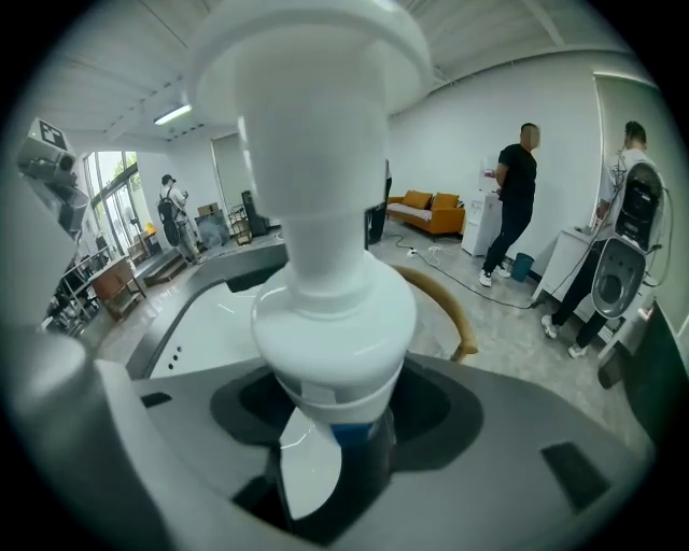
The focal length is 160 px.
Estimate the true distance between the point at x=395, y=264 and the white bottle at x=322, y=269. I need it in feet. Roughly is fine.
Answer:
Straight line: 6 feet.
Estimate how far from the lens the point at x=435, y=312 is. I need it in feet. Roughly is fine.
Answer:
I'd estimate 4 feet.
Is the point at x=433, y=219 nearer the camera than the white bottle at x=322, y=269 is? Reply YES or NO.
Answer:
NO
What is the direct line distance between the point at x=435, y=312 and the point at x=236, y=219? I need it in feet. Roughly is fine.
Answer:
Somewhere around 13 feet.
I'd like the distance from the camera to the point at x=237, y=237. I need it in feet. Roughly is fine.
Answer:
Estimated at 10 feet.
